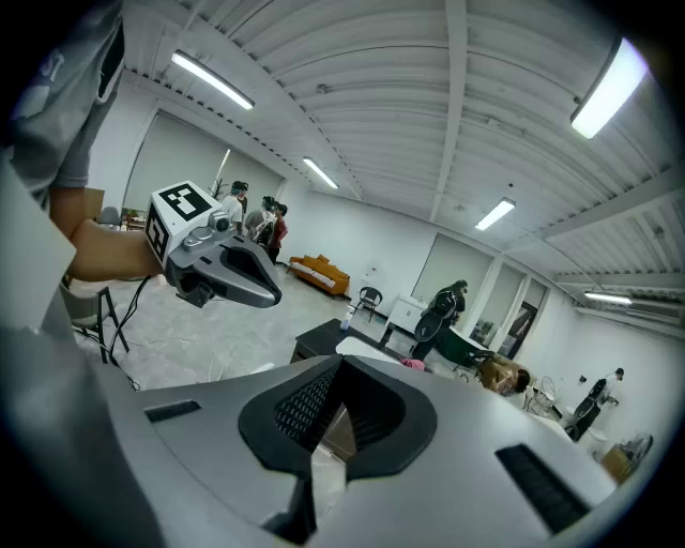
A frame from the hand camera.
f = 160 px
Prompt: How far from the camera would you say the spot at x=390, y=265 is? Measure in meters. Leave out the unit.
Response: 4.026

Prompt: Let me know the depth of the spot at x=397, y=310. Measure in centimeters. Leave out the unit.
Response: 348.6

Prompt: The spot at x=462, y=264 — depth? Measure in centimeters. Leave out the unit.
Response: 342.7

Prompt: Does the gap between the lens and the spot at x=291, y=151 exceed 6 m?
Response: No.

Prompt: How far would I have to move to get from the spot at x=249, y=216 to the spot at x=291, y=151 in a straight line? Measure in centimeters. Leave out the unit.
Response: 195.0

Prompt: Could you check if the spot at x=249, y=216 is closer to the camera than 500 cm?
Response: Yes.

